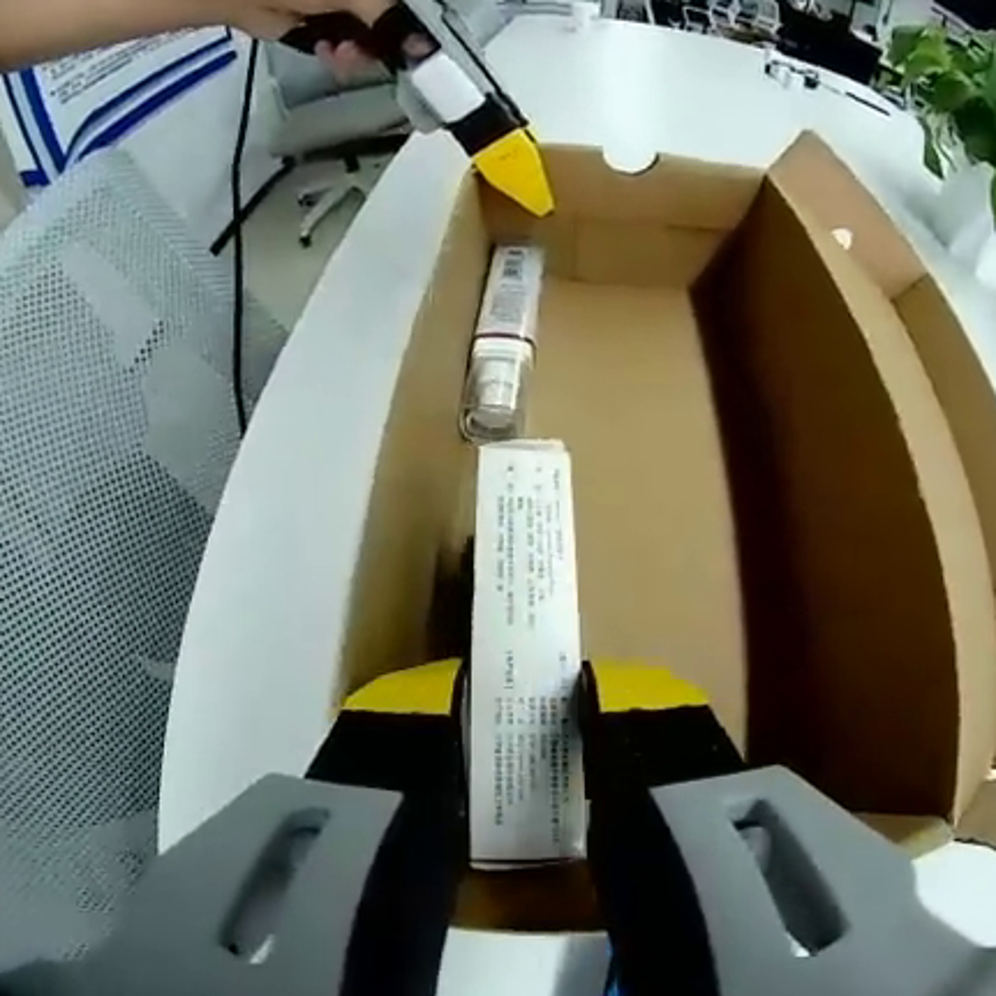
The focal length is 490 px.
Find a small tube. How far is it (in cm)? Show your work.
Position in the image: (493, 405)
Edge pixels: (474, 339), (534, 348)
Span in the image = sqrt((534 - 474)^2 + (348 - 339)^2) = 61 px
Physical span ≈ 2.7 cm
Depth = focal length * physical span / span in the image = 490 * 2.7 / 61 = 21.7 cm
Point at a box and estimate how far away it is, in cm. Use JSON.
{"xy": [807, 521], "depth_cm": 16.8}
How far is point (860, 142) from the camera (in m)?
0.529
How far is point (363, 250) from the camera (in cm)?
30.6
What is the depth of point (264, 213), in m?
1.744
